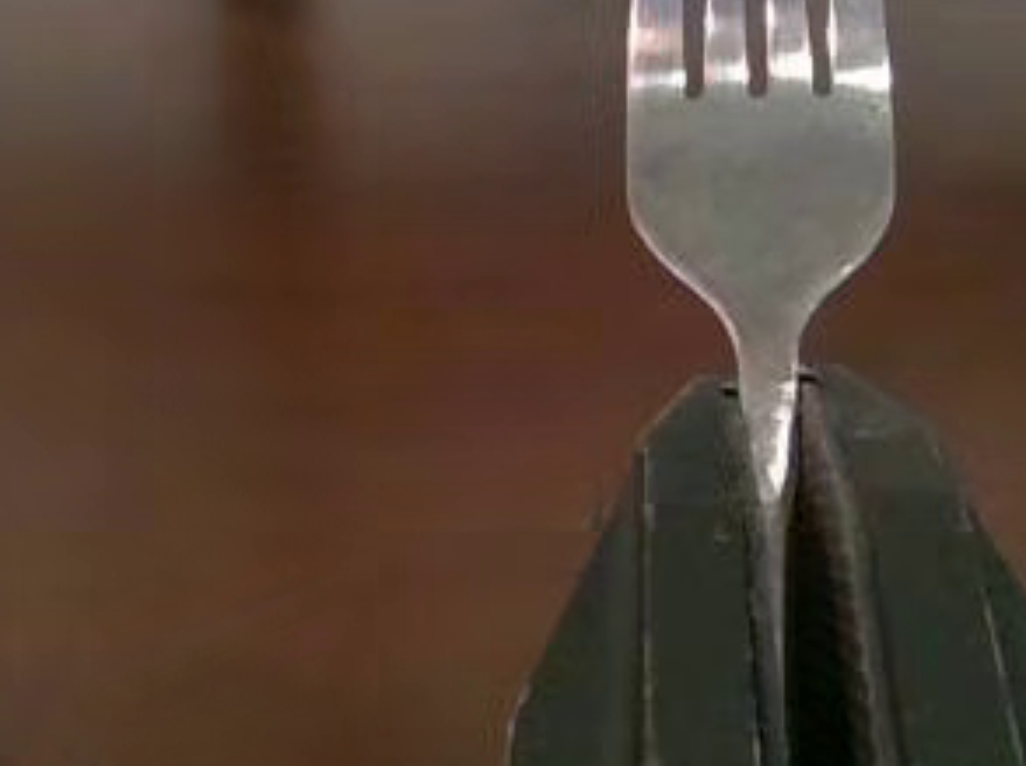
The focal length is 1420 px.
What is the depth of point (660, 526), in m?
0.082
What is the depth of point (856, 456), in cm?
8.7
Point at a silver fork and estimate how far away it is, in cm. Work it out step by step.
Position in the image: (761, 173)
Edge pixels: (628, 187), (891, 187)
Size in pixels = 891 - 628 = 263 px
Physical size ≈ 2.2 cm
Distance = focal length × physical size / size in pixels = 1420 × 2.2 / 263 = 11.9 cm
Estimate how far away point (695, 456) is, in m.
0.088
